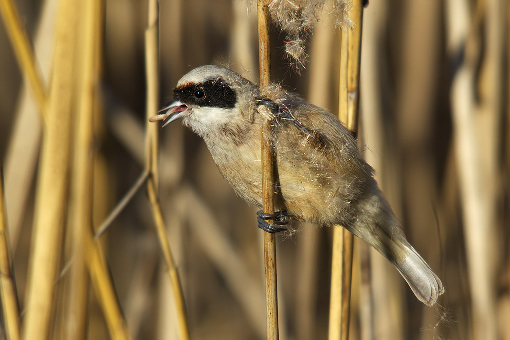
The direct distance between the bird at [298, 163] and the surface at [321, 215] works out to 20 millimetres.
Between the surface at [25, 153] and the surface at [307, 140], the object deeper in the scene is the surface at [25, 153].
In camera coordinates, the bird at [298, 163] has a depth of 177 millimetres.
